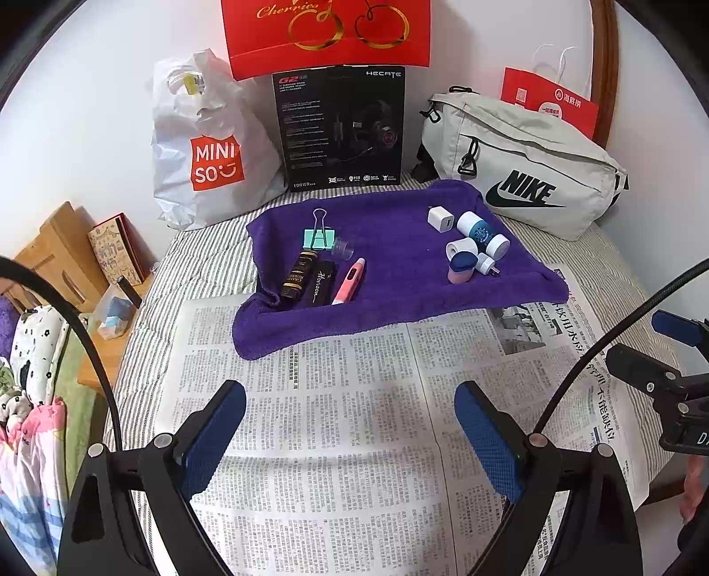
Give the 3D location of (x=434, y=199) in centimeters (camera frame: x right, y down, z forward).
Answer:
(13.3, -17.2, 39.1)

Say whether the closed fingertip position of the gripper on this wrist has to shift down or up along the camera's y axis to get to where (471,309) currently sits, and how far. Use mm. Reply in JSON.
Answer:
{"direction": "up", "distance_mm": 33}

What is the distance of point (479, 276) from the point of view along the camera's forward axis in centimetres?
31.3

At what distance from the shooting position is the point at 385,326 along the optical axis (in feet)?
0.920

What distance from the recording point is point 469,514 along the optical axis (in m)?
0.155

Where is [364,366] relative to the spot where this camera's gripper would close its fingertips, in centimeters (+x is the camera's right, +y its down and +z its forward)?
(1.4, 2.1, 12.2)

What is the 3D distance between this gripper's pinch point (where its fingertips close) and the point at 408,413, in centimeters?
11.6

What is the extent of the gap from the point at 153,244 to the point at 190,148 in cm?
43.3

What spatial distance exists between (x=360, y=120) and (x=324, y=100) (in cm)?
7.0

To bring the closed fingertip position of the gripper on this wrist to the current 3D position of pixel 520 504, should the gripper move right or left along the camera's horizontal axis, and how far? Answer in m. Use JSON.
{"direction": "right", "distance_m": 0.041}

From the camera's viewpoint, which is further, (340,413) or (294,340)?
(294,340)

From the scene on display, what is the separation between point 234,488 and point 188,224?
42.8 centimetres

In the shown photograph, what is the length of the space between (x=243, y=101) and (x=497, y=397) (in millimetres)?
485

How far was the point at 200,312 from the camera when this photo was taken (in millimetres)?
298

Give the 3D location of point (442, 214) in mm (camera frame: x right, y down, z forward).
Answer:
(130, -132, 354)

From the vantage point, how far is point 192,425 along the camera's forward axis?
7.4cm

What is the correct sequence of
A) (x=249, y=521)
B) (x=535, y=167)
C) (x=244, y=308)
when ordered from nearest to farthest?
(x=249, y=521) < (x=244, y=308) < (x=535, y=167)

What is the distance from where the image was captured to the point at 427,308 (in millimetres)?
267

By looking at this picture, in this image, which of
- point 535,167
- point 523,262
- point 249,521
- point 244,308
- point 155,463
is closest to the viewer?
point 155,463

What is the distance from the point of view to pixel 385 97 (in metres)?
0.341

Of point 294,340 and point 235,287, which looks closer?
point 294,340

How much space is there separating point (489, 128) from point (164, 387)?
1.891ft

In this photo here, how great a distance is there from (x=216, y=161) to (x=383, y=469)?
0.431 metres

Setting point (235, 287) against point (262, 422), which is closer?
point (262, 422)

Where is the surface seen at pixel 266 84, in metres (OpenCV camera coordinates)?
(-0.145, -0.387, 0.336)

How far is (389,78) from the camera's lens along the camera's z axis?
312 mm

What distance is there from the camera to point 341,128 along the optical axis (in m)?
0.382
